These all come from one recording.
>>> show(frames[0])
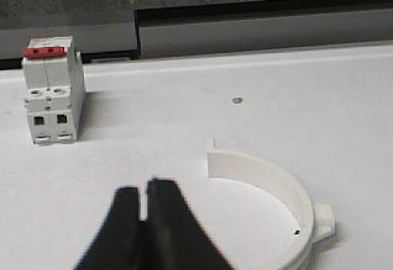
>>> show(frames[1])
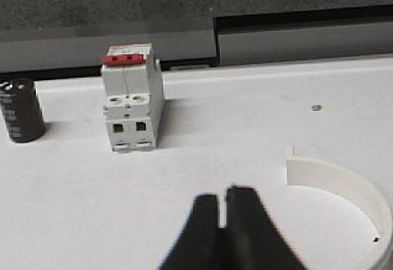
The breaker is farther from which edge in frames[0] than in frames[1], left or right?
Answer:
right
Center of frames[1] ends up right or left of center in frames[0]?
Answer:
left
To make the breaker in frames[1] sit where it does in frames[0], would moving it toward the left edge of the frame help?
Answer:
yes
